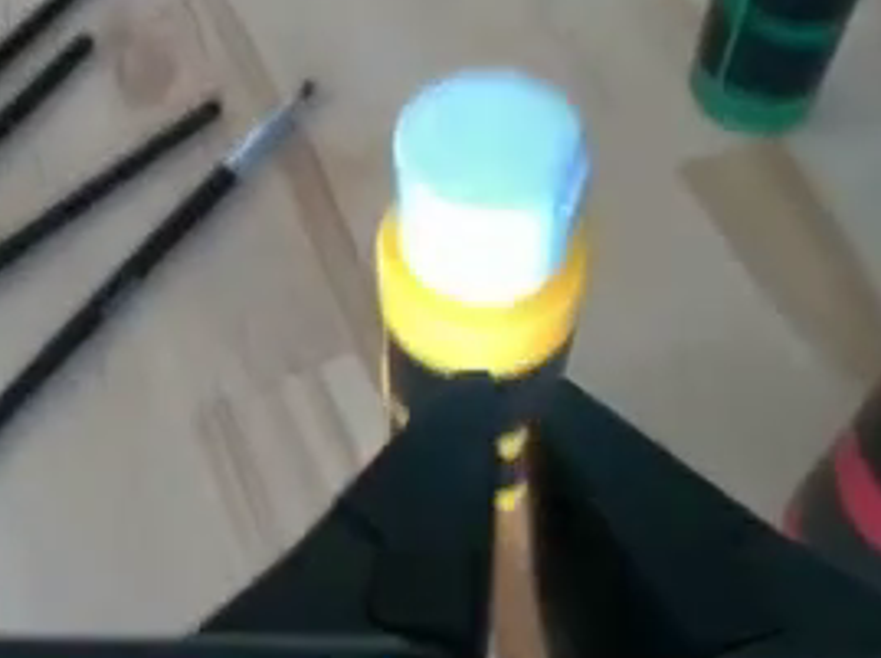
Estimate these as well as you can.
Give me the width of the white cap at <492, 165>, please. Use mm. About 25 mm.
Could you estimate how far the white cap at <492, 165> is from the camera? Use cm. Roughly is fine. I'd estimate 14 cm.
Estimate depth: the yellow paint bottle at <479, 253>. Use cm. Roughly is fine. Estimated at 15 cm.
